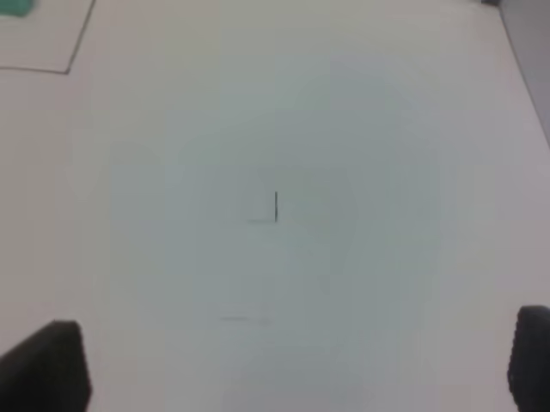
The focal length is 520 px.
Give the depth of the surface at (178, 383) relative to the camera. In metres, please. Reply in plain English.
0.288 m.
Please verify whether the lens is less than 0.24 m from the surface at (204, 217). Answer yes or no.
no
distance camera the surface at (389, 70)
In metres, please. Reply in plain English.
0.433 m from the camera.
Which sits further from the lens, the surface at (332, 79) or the surface at (476, 203)? Reply in plain English.
The surface at (332, 79), I'd say.
Between the surface at (73, 63) and the surface at (397, 350), which is nearer the lens? Reply in plain English.
Going with the surface at (397, 350).
Measure how far the surface at (204, 217) and the surface at (178, 383) are from each other. In metres, please. Reply in plain English.
I'd say 0.108 m.
Q: distance between the surface at (476, 203) and the surface at (397, 350)? In metres, please. Reply in plain English.
approx 0.126 m
